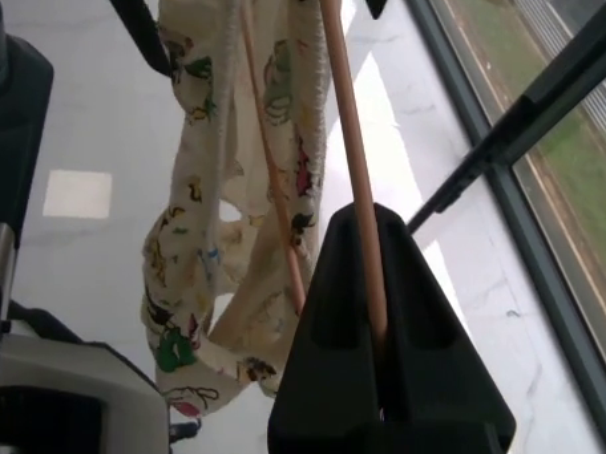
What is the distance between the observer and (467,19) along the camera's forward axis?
191.9cm

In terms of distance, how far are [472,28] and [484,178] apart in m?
0.729

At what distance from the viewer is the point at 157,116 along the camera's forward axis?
138.5 cm

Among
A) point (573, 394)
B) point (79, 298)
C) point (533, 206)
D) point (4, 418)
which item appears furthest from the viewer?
point (533, 206)

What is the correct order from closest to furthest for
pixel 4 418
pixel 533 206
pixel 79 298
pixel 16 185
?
pixel 16 185 < pixel 4 418 < pixel 79 298 < pixel 533 206

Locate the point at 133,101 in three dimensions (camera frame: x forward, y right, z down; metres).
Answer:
(1.386, -0.531, -0.396)

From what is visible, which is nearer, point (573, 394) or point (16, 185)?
point (16, 185)

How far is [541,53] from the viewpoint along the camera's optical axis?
154.3 cm

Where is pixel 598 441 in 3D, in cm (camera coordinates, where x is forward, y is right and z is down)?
(121.8, 88.1, 64.0)

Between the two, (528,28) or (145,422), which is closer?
(145,422)

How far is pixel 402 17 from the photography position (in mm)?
2148

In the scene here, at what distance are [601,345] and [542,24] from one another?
3.801 ft

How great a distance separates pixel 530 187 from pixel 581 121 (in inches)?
11.53

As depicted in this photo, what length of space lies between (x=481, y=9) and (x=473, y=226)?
100.3cm

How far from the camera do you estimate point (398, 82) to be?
72.96 inches

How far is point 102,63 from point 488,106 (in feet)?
4.877

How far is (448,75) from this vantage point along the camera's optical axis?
194.2cm

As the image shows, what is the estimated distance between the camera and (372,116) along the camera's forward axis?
1691mm

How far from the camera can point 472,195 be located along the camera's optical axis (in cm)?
161.9

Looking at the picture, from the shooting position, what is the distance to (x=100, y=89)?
1.367 m

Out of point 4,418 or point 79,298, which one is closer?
point 4,418

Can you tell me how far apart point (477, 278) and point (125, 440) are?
114.1cm

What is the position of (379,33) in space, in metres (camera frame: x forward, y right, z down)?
(2.004, 0.362, -0.909)
